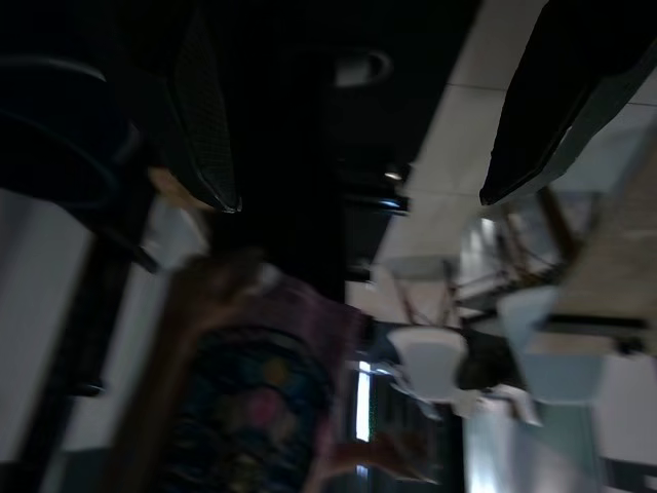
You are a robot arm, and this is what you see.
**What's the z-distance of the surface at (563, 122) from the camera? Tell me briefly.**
Somewhere near 73 millimeters.

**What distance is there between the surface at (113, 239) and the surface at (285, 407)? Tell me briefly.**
Best guess: 560 millimeters.

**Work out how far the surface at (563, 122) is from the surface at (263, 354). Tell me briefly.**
I'd say 514 millimeters.

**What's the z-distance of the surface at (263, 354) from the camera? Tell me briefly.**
The surface at (263, 354) sits about 545 millimeters away.

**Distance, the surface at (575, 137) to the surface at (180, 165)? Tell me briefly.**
The distance is about 75 millimeters.

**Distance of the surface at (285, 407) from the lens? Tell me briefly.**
Looks like 535 millimeters.

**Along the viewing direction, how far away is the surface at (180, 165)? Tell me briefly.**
The camera is 80 millimeters from the surface at (180, 165).

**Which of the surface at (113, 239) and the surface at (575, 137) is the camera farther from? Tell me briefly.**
The more distant is the surface at (113, 239).

